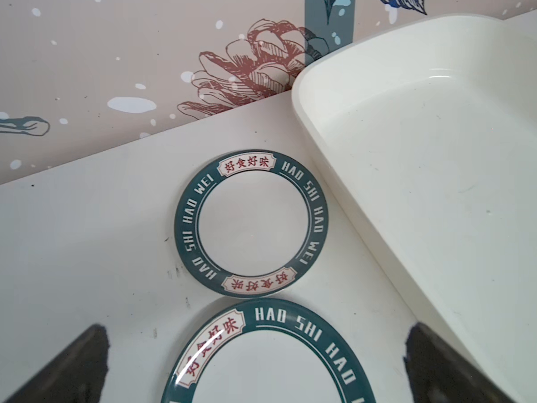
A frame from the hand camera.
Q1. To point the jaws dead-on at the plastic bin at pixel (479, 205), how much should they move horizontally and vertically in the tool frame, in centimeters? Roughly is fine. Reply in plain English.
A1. In the gripper's frame, pointing the fingers straight at the plastic bin at pixel (479, 205) calls for a shift of 26 centimeters right and 11 centimeters down.

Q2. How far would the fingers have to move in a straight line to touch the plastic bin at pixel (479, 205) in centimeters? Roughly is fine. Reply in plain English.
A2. Around 36 centimeters to the plastic bin at pixel (479, 205).

